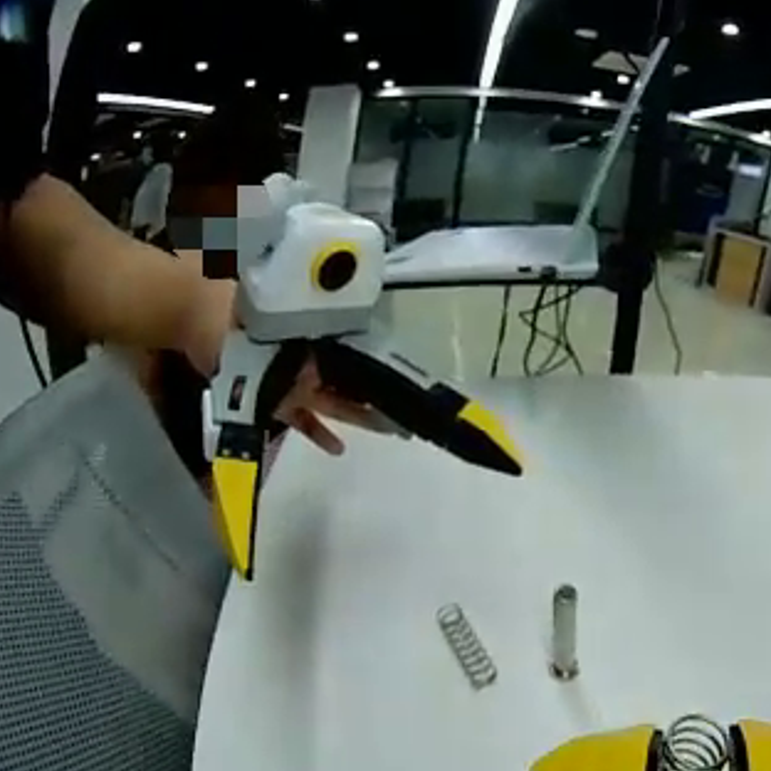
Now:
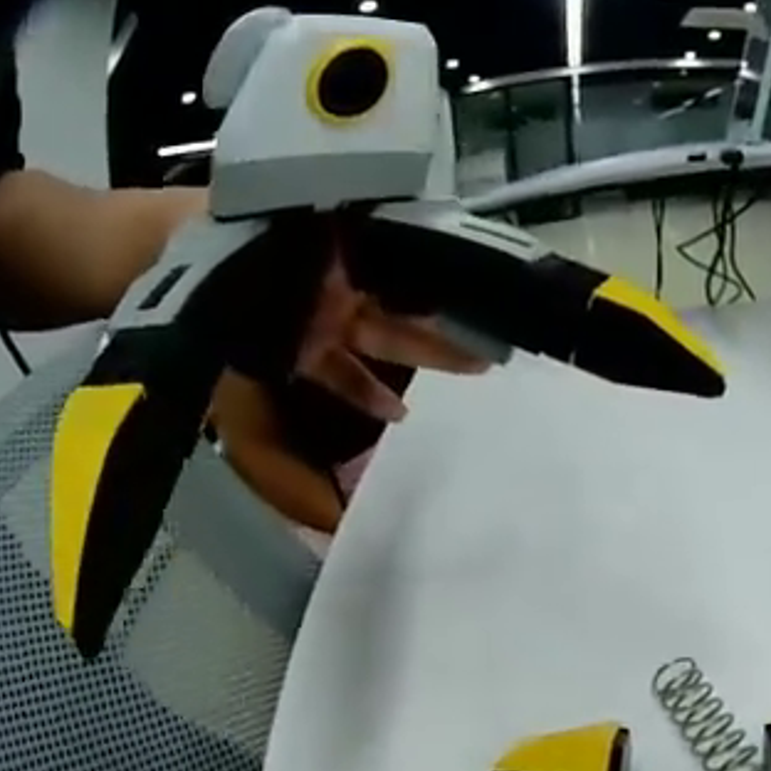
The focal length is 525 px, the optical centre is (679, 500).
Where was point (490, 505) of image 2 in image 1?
[353, 517]
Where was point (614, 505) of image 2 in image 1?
[429, 524]
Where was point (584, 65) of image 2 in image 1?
[494, 88]
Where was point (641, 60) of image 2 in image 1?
[548, 93]
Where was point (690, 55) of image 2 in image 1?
[596, 95]
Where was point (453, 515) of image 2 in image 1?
[329, 521]
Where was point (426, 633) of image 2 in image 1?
[313, 591]
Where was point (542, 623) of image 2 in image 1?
[381, 589]
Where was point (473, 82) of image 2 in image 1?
[386, 87]
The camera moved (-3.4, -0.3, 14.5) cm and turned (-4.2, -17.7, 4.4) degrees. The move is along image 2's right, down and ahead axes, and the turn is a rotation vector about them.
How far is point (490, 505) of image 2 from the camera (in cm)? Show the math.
Same point in image 1: (353, 517)
Lens distortion: too large to triangulate
Depth by eye: about 24.3 cm
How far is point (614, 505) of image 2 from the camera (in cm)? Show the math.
Same point in image 1: (429, 524)
Lens distortion: too large to triangulate
Depth by eye: about 23.6 cm
